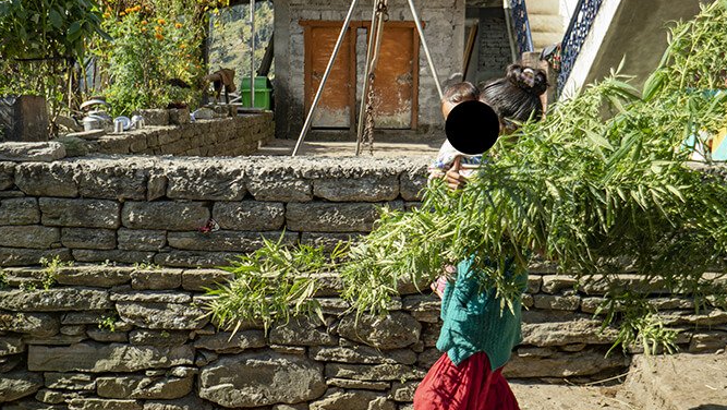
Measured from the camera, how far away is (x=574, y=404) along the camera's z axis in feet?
11.3

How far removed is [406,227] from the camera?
72.2 inches

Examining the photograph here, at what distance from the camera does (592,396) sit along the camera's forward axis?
353 centimetres

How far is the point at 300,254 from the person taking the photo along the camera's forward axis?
212 centimetres

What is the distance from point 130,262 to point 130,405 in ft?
2.62

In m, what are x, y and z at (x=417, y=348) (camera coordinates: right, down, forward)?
(0.30, 0.78, 3.57)

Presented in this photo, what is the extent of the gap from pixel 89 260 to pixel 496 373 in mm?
2368

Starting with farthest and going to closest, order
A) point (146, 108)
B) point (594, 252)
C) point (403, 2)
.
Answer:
point (403, 2) > point (146, 108) > point (594, 252)

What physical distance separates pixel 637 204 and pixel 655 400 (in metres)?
2.06

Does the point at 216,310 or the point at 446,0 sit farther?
the point at 446,0

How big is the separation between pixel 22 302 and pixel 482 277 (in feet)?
9.25

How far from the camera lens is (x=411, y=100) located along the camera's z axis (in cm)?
1220

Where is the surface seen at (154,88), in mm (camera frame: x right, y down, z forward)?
(-2268, -1261, 7125)

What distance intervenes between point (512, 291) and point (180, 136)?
16.9 feet

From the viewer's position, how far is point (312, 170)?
3.48 metres

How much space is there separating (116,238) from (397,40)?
9.20 meters

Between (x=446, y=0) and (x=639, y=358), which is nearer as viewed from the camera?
(x=639, y=358)

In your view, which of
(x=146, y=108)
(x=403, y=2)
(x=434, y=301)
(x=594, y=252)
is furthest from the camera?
(x=403, y=2)

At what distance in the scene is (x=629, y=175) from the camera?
153 centimetres

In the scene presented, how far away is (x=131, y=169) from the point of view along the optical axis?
3.54m

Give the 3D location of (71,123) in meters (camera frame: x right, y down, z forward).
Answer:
(-2.32, -0.65, 5.25)

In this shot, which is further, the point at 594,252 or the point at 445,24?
the point at 445,24

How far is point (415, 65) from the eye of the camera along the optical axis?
474 inches
